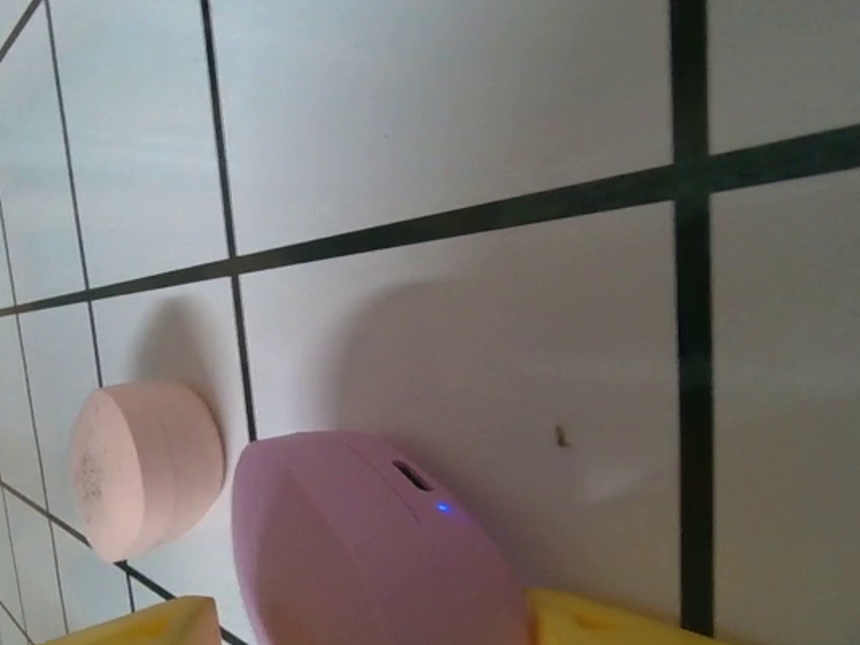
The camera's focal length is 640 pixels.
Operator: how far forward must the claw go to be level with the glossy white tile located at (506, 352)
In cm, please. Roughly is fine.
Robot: Around 2 cm forward.
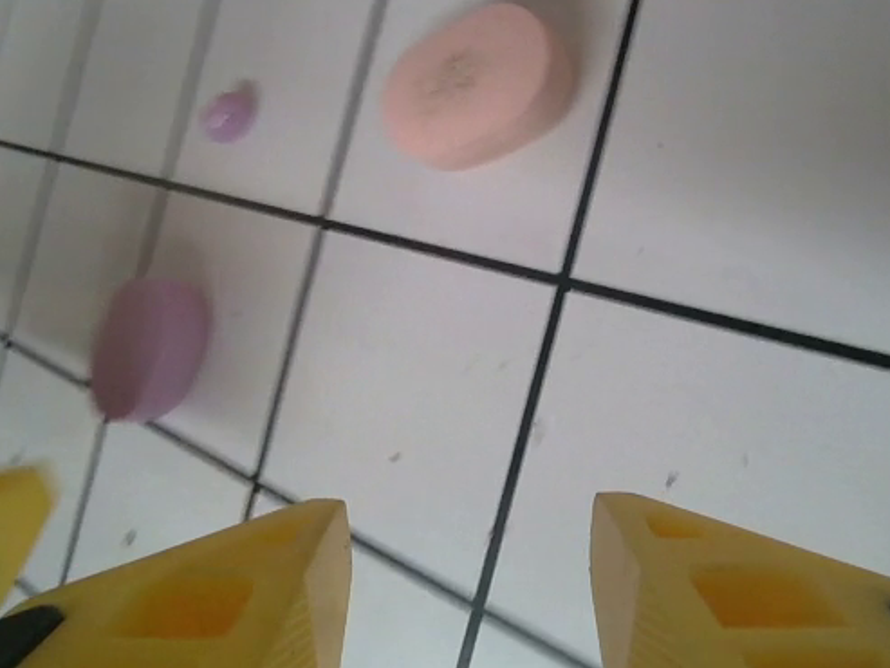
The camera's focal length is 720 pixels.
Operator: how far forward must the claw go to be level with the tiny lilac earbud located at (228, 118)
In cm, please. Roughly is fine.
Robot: Around 22 cm forward.
